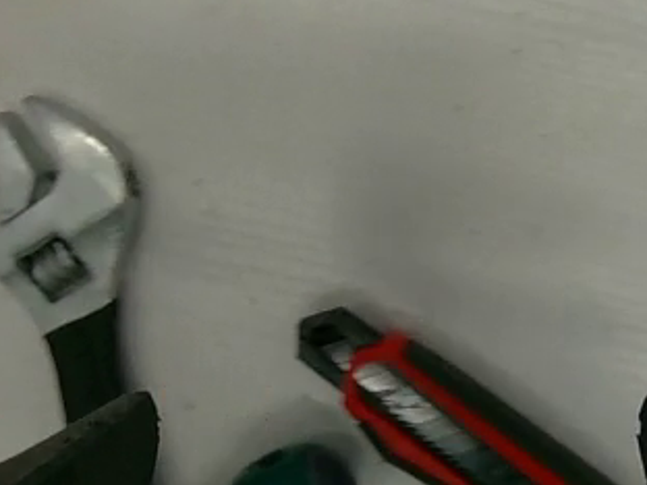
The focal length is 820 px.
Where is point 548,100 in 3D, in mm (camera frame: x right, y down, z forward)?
(59, -37, 210)

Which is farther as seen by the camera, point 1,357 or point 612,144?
point 1,357

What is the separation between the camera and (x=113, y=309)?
0.764 feet

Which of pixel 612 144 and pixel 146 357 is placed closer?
pixel 612 144

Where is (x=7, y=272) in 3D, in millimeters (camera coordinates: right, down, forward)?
(-86, 9, 233)

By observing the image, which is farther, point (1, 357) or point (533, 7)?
point (1, 357)

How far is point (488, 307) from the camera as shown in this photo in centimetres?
22.5

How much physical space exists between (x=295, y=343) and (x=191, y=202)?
0.049 metres

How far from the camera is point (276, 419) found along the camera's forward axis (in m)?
0.243

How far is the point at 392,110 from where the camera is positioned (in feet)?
0.712

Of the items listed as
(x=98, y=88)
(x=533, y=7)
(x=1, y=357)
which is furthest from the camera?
(x=1, y=357)

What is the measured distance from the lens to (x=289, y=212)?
8.96 inches

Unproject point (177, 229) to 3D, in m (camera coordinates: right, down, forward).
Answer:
(-0.040, -0.003, 0.233)

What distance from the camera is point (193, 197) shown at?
0.756 feet

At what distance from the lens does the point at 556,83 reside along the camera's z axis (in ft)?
0.686

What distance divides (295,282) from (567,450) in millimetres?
91

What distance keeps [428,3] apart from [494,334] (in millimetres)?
91

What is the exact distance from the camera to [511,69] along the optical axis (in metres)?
0.210

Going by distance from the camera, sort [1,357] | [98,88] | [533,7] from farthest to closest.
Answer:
[1,357], [98,88], [533,7]

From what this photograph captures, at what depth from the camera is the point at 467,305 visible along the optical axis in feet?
0.742

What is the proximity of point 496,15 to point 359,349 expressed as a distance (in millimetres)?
94

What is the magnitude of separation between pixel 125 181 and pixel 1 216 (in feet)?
0.117

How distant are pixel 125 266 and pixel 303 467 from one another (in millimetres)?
75
